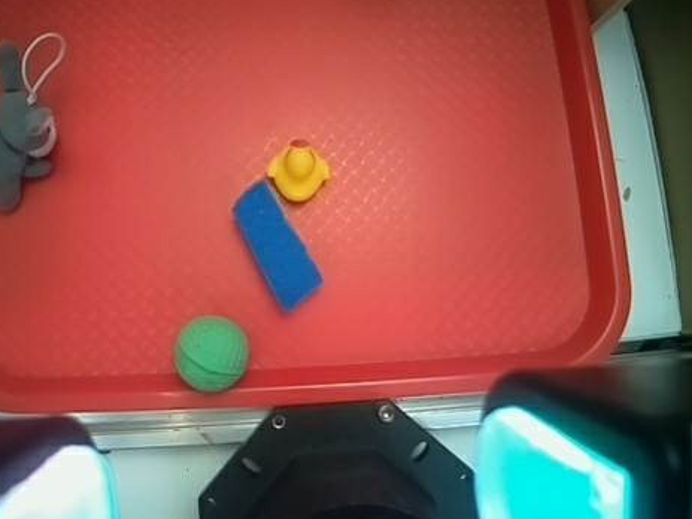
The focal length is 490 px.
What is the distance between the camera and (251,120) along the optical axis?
0.985 ft

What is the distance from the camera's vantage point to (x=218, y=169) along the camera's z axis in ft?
0.968

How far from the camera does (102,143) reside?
28.8cm

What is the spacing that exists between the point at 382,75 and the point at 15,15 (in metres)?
0.244

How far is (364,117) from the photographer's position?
308 millimetres

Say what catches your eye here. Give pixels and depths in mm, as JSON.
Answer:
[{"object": "red tray", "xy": [601, 182], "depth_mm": 310}]

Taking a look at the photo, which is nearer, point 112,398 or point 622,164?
point 112,398

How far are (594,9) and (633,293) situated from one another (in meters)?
0.182

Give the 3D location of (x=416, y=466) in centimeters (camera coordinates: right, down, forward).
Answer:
(3.8, 11.1, 26.8)

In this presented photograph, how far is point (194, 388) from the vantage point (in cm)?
26.7

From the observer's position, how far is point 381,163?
0.307 m

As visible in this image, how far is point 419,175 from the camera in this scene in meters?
0.310

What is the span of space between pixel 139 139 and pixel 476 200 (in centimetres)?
21.3

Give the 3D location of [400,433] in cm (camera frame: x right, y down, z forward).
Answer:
(3.0, 9.5, 27.2)

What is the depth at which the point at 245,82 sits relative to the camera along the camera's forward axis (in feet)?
0.990

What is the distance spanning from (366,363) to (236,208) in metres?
0.119
